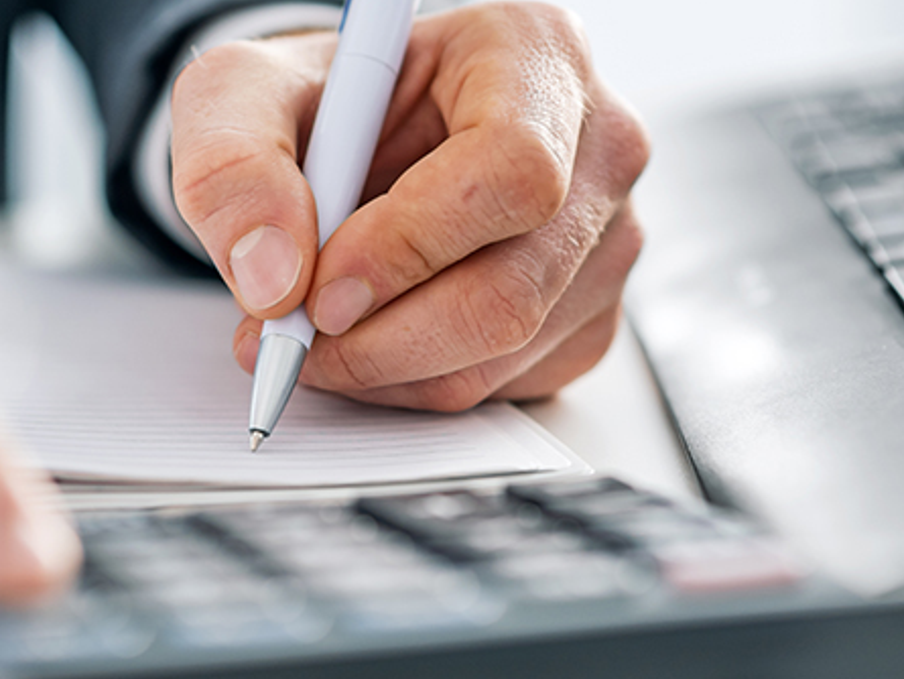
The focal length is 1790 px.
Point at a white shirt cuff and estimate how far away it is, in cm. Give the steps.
Location: (163, 108)
Edges: (145, 212), (277, 3)
Size in pixels = √((277 − 145)² + (212 − 3)²) = 247 px
Actual size ≈ 6.6 cm
Distance = focal length × actual size ÷ size in pixels = 1790 × 6.6 ÷ 247 = 47.8 cm
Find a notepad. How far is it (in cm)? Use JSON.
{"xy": [181, 385], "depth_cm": 37.1}
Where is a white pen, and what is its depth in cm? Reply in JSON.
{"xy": [364, 68], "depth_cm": 36.9}
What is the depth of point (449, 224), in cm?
34.5
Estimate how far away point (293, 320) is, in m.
0.345
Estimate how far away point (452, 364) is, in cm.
35.1
